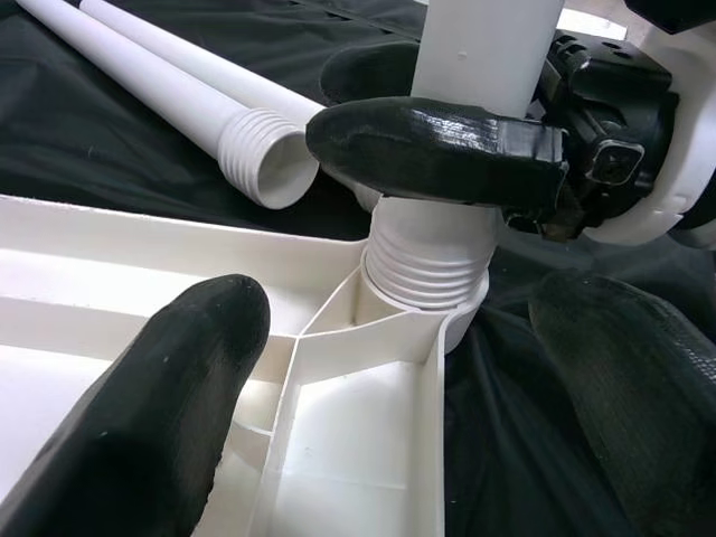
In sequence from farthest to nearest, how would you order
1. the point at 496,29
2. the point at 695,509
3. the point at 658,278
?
the point at 658,278 > the point at 496,29 > the point at 695,509

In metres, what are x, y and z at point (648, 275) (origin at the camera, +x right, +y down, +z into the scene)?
(0.142, 0.005, 0.227)

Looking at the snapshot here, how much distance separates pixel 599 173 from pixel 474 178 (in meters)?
0.04

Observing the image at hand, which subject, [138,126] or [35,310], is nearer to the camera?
[35,310]

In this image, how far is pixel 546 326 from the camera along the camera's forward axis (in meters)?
0.09

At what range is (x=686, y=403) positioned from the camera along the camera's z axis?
61mm

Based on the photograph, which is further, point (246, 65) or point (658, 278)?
point (246, 65)

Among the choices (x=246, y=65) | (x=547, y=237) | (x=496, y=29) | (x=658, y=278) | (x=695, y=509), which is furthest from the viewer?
(x=246, y=65)

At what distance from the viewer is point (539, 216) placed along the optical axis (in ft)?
0.41

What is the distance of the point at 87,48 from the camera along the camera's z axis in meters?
0.29

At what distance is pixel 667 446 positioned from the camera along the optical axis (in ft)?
0.20

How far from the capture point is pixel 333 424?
0.15 metres

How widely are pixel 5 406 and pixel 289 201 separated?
137 mm

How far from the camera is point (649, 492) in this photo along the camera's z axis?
0.205ft

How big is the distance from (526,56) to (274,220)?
14.1 centimetres

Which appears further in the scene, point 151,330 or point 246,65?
point 246,65

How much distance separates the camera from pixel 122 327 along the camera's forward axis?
0.14 metres

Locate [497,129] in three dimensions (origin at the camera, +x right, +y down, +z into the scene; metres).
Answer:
(0.033, -0.033, 0.111)

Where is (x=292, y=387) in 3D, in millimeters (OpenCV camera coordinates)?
(-23, 40, 148)

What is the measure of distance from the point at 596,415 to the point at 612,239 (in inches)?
3.38

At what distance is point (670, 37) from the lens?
0.402 ft

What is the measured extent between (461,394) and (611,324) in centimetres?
10.1

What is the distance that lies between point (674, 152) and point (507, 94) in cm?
5.0
